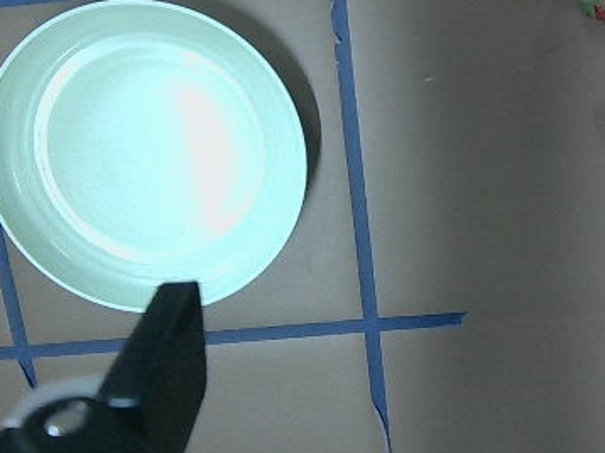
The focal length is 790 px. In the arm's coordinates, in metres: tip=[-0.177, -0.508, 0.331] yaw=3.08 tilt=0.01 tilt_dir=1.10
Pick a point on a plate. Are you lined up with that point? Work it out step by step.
Plate: at (144, 152)
Where the gripper would land: (415, 58)
Error right in the image ~ -0.169 m
Error up in the image ~ -0.056 m
Image right, in the arm's axes = (cos(yaw), sin(yaw)) = (cos(3.08), sin(3.08)) = (-0.998, 0.062)
Image up, in the arm's axes = (-sin(yaw), cos(yaw)) = (-0.062, -0.998)
Move = error right * image right + error up * image up = -0.169 * (-0.998, 0.062) + (-0.056) * (-0.062, -0.998) = (0.172, 0.045) m
Goal = tip + move = (-0.177, -0.508) + (0.172, 0.045) = (-0.005, -0.463) m
Distance to move = sqrt(0.172**2 + 0.045**2) = 0.178 m
Lined up (within 0.02 m)? 0.178 >= 0.02, so no
